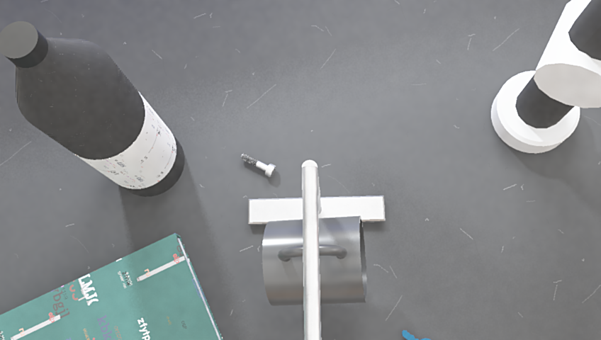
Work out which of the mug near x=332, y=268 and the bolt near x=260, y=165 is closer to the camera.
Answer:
The mug
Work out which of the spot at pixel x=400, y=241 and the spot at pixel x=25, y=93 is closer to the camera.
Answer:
The spot at pixel x=25, y=93
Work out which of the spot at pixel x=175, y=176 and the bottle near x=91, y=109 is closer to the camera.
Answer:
The bottle near x=91, y=109
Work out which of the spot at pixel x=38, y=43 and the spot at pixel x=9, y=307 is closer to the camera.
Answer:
The spot at pixel x=38, y=43
